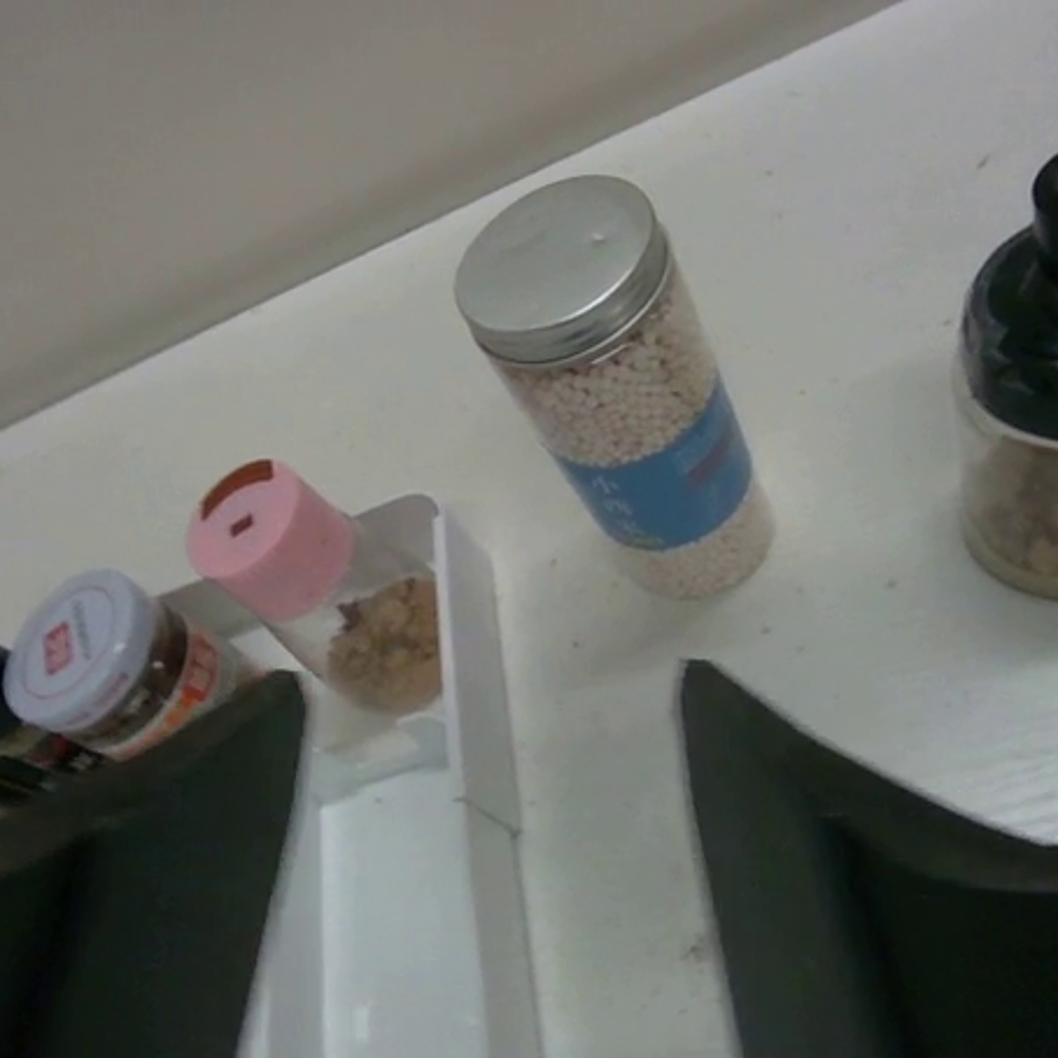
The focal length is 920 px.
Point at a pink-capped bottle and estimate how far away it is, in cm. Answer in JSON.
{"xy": [343, 600], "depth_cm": 32.0}
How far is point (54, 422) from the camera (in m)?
0.622
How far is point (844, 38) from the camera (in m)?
0.472
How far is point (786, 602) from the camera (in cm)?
32.8
